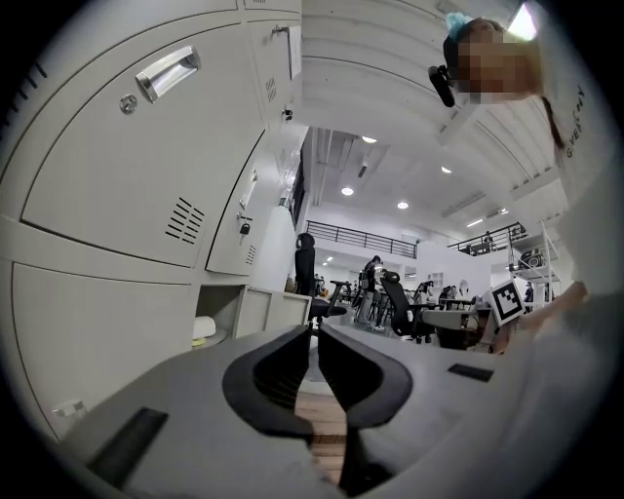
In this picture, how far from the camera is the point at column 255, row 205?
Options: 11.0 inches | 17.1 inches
17.1 inches
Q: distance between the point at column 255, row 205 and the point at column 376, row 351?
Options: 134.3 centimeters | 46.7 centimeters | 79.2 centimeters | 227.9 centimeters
46.7 centimeters
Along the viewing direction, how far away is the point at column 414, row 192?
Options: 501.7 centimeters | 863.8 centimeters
501.7 centimeters
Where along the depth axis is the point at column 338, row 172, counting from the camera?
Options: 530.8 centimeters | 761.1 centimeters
530.8 centimeters
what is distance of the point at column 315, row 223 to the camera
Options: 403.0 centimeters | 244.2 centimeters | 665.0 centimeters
665.0 centimeters
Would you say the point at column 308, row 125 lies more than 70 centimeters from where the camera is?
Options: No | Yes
Yes
